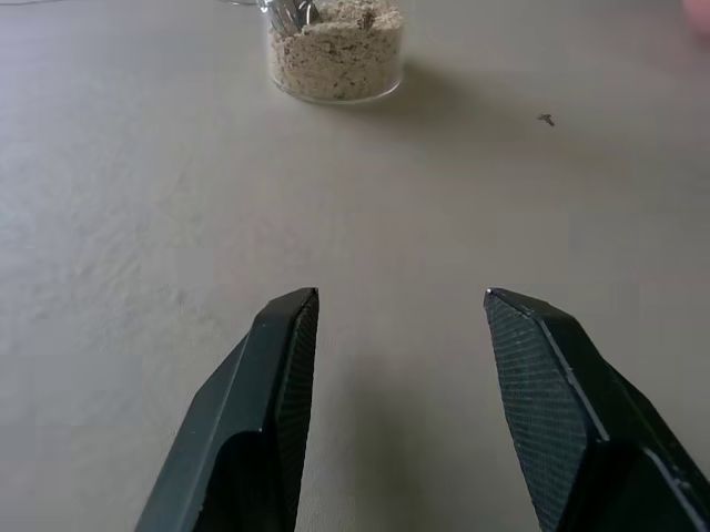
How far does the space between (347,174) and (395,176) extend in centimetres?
1.8

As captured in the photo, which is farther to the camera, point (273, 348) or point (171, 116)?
point (171, 116)

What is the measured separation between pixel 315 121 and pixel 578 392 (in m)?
0.156

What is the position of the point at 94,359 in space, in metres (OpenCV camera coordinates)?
(-0.067, 0.024, 0.111)

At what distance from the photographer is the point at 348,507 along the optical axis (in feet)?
0.281

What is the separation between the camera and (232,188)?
155 mm

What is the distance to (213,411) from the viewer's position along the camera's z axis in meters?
0.063

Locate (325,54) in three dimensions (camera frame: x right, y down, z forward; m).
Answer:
(-0.013, -0.091, 0.184)

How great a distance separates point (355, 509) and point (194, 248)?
3.56 inches

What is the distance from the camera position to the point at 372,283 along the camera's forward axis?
12.8 cm

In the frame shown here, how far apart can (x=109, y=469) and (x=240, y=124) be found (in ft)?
0.444

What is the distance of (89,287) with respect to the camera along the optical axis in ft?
0.410

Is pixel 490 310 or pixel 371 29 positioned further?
pixel 371 29

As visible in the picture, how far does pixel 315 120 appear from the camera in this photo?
0.187 m

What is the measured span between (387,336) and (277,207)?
66 mm

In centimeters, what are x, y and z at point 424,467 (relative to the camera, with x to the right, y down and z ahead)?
(1.4, 4.0, 8.6)

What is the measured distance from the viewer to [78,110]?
0.175 meters

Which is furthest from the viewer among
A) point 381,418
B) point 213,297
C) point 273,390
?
point 213,297

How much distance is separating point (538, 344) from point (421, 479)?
0.036 m

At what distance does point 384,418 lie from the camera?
0.094 meters

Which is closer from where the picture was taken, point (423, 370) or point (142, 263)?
point (423, 370)

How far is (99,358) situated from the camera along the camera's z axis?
11.1 cm

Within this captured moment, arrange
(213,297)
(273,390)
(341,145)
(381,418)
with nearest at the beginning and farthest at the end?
(273,390) → (381,418) → (213,297) → (341,145)
